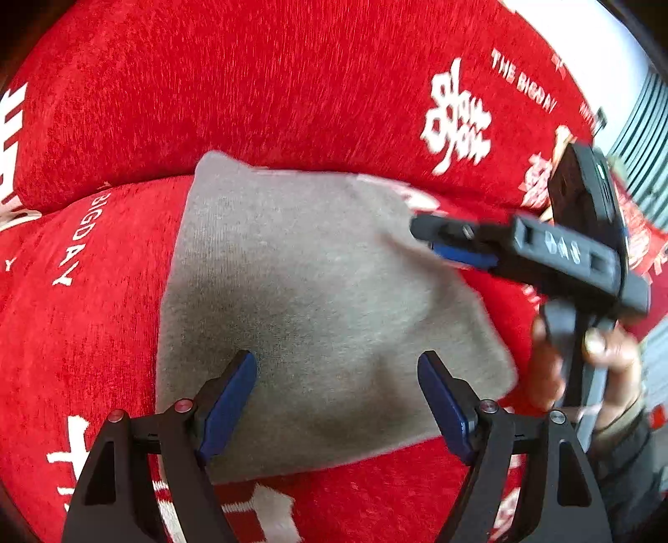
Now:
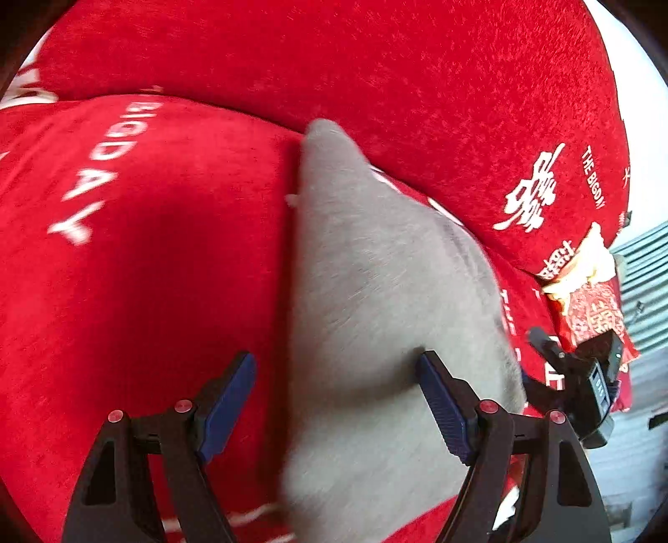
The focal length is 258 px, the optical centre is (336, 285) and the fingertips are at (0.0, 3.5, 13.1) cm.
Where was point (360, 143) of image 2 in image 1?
[256, 158]
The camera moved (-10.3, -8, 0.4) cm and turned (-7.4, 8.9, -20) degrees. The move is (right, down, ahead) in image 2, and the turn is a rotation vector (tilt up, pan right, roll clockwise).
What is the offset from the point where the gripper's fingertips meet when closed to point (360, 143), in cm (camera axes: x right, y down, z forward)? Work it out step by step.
Same point in image 1: (256, 158)
Lens distortion: too large to triangulate
Estimated depth ~ 25.4 cm
Right of the camera ~ 2.7 cm
Down from the camera ~ -15.8 cm
Offset = (right, down, depth) - fingertips = (2.7, -15.8, 25.4) - (0.0, 3.5, 13.1) = (2.7, -19.3, 12.3) cm
Is that point where the fingertips would close? no
